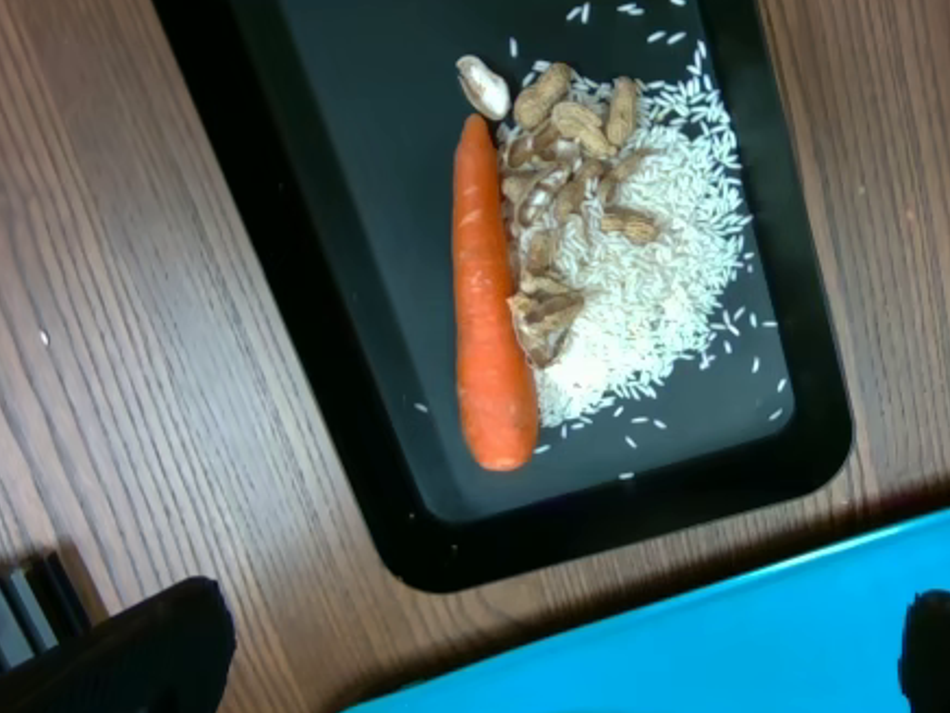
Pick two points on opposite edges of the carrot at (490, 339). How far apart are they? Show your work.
True span ≈ 13.2 cm
Opposite edges: (466, 121), (505, 470)
Span in pixels = √((505 - 466)² + (470 - 121)²) = 351 px
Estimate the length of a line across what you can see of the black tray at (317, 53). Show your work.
True span ≈ 19.2 cm
Opposite edges: (273, 290), (786, 152)
Span in pixels = √((786 - 273)² + (290 - 152)²) = 531 px
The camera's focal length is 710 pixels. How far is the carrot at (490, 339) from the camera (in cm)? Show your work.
Distance from the camera = focal length · true span / span in pixels = 710 · 13.2 / 351 = 26.7 cm
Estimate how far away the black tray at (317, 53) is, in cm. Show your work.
Distance from the camera = focal length · true span / span in pixels = 710 · 19.2 / 531 = 25.7 cm
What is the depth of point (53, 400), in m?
0.303
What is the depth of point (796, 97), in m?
0.271
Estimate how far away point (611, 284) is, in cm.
26.8
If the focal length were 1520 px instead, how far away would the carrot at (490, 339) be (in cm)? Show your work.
Distance from the camera = focal length · true span / span in pixels = 1520 · 13.2 / 351 = 57.2 cm
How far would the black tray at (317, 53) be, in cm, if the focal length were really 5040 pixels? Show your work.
Distance from the camera = focal length · true span / span in pixels = 5040 · 19.2 / 531 = 182.2 cm
